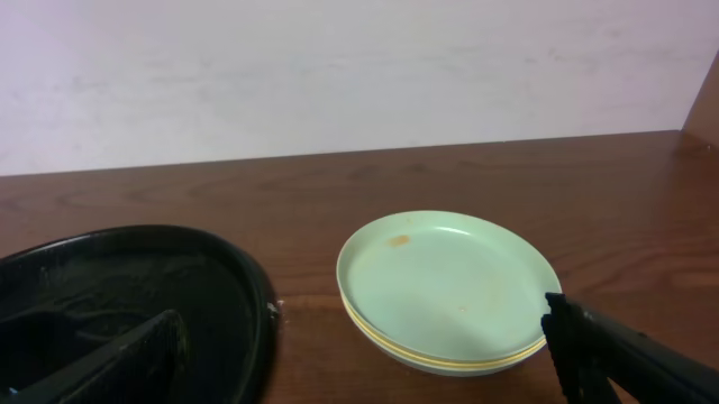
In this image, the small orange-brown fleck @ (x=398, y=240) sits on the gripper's right.
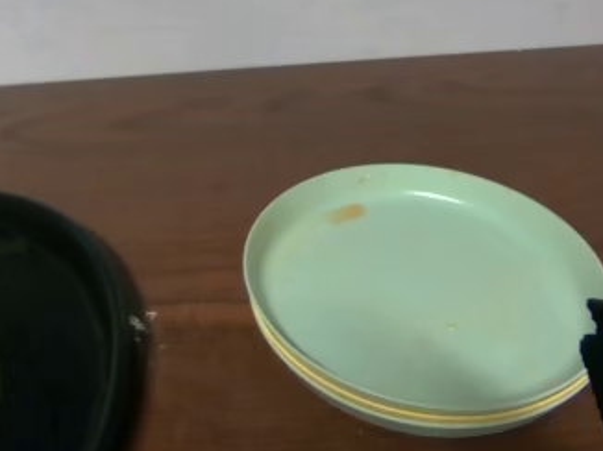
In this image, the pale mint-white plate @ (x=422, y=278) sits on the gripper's right.
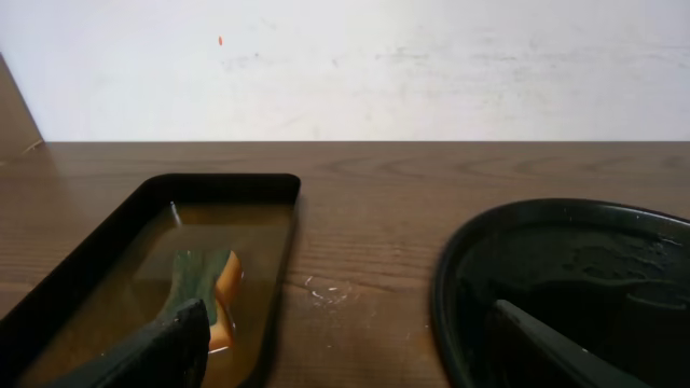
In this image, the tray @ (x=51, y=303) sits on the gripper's left.
